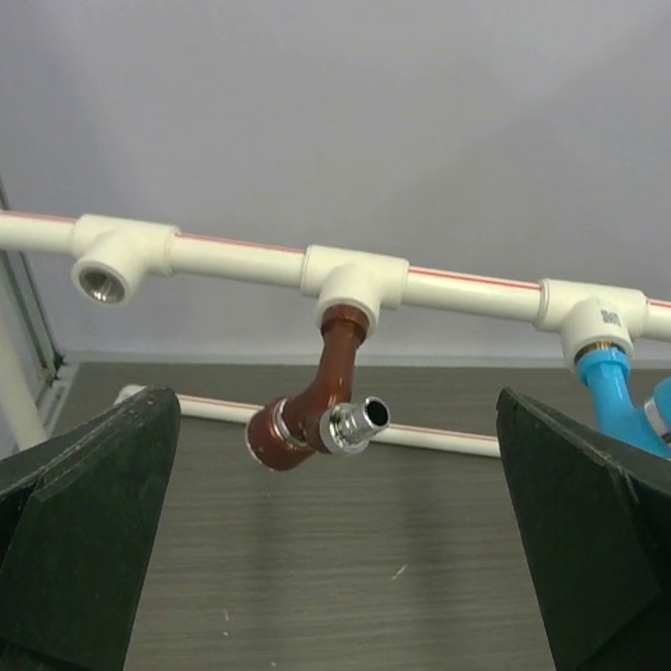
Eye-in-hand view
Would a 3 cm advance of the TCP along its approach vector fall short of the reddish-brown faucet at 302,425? yes
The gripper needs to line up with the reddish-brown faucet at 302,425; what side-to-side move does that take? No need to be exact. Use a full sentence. Seen from the wrist camera, the reddish-brown faucet at 302,425 is offset from the fingertips by 0.02 m to the left.
